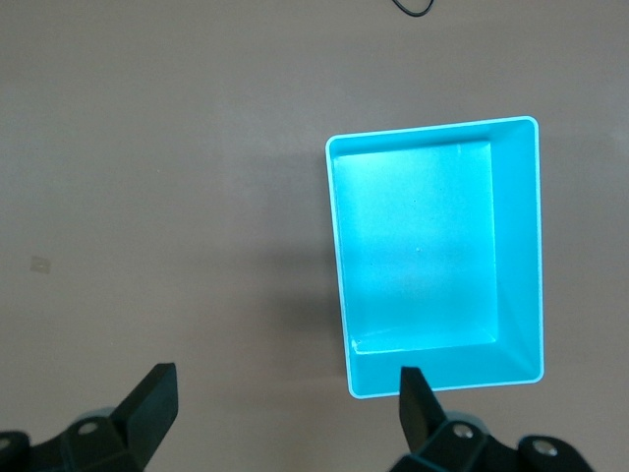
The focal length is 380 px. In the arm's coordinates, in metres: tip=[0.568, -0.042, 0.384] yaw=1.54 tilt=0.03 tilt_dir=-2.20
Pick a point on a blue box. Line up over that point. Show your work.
Blue box: pixel (437, 215)
Where the gripper would land: (313, 252)
Error right in the picture ≈ 0.175 m
Error up in the picture ≈ 0.051 m
Picture right, in the arm's axes = (cos(yaw), sin(yaw)) = (cos(1.54), sin(1.54)) = (0.031, 1.000)
Picture up, in the arm's axes = (-sin(yaw), cos(yaw)) = (-1.000, 0.031)
Move = error right × picture right + error up × picture up = 0.175 × (0.031, 1.000) + 0.051 × (-1.000, 0.031) = (-0.046, 0.177) m
Target = tip + move = (0.568, -0.042) + (-0.046, 0.177) = (0.522, 0.135) m
Distance to move = √((-0.046)² + 0.177²) = 0.183 m
Lined up to begin with (within 0.02 m)? 0.183 ≥ 0.02, so no
